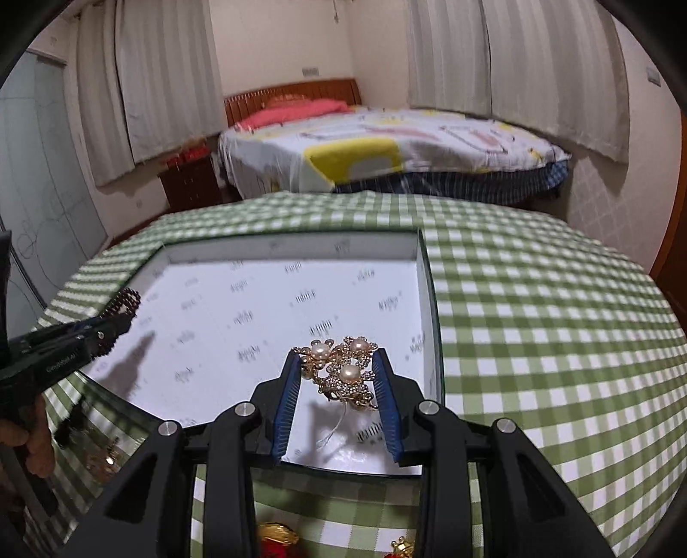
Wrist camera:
Find how much deeper pixel [193, 416] is than the pearl brooch at [343, 371] in this image. In cm, please.
Pixel [193, 416] is farther by 2.6 centimetres.
distance from camera to pixel [112, 254] (cm)?
Estimated at 42.5 centimetres.
Estimate the distance from the camera to the table at [536, 322]. In cm, please.
Maybe 17.9 centimetres.
Estimate depth: pixel [510, 201]. In cm, please.
Somewhere near 81.5 centimetres.
Looking at this photo, what's the depth of pixel [521, 345] (cm)?
It's about 16.6 centimetres away.
